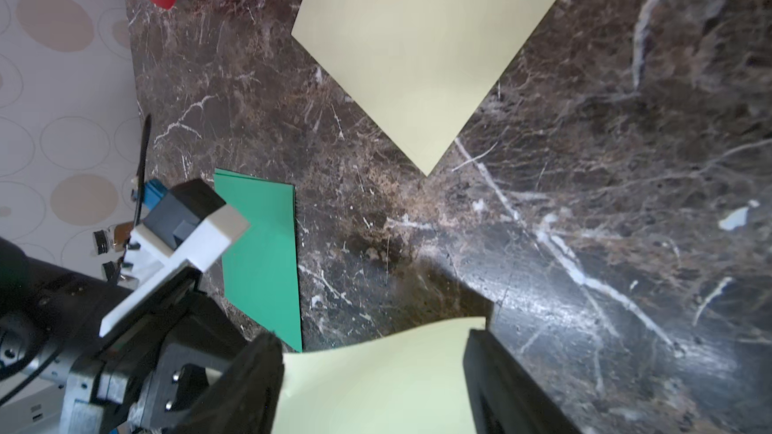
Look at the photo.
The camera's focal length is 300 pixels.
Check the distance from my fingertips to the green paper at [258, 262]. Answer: 33.8 cm
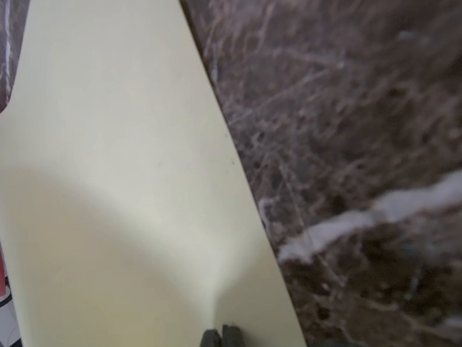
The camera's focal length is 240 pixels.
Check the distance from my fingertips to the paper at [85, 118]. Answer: 10.7 cm
